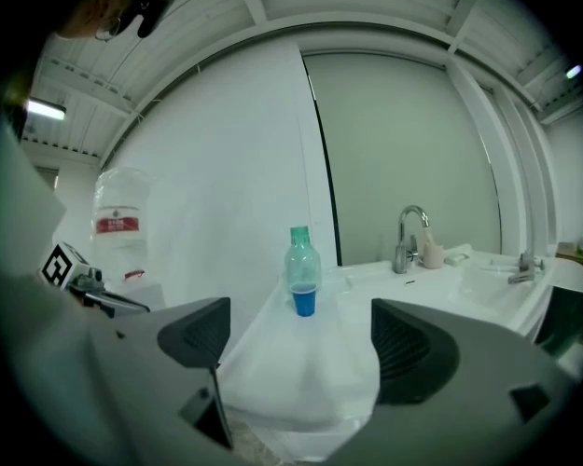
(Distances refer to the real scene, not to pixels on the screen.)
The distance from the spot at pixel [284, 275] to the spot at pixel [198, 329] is 0.57 metres.
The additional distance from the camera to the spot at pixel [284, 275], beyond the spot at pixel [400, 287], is 0.18 metres.
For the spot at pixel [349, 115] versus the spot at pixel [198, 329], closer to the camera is the spot at pixel [198, 329].
